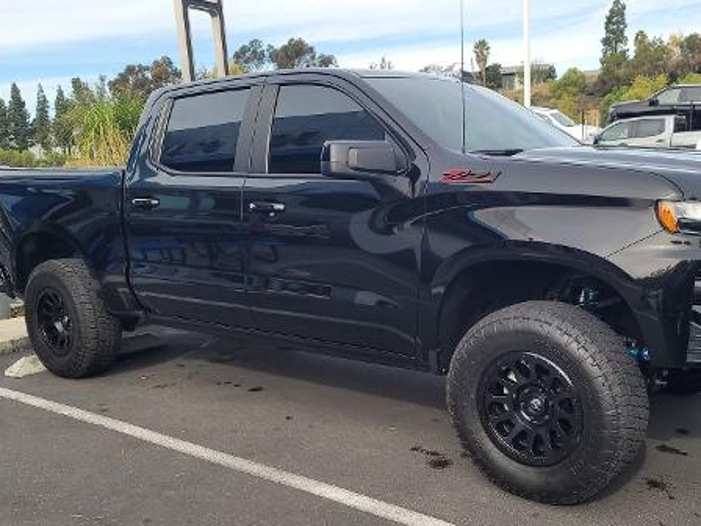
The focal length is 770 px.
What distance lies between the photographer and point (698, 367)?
301 cm

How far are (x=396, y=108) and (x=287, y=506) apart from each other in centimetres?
195

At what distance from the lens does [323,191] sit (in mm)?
3947

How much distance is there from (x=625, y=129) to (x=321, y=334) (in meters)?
15.7

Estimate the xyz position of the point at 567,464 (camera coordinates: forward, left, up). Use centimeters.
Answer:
(314, -90, -84)

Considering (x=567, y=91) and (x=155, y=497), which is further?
(x=567, y=91)

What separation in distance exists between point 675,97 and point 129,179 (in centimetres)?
2128

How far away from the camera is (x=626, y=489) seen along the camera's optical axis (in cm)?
340

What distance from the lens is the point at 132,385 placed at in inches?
211

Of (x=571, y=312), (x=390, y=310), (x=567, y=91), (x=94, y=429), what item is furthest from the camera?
(x=567, y=91)

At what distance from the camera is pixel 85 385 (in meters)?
5.37

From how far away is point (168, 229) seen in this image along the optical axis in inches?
185

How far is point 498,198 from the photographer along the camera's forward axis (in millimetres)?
3354

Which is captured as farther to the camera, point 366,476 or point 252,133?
point 252,133

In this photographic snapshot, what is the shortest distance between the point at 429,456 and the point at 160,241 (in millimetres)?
2088

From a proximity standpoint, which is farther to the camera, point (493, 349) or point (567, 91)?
point (567, 91)

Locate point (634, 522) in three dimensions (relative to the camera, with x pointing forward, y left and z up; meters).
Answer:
(3.09, -1.18, -1.07)

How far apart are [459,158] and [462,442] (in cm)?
131

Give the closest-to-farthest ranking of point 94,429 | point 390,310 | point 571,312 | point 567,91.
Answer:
point 571,312, point 390,310, point 94,429, point 567,91

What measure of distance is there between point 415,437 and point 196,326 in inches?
61.0

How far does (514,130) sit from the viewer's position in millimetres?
4177

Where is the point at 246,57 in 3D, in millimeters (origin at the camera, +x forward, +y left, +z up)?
(50788, 6572, 13100)

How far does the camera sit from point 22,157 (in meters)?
48.7
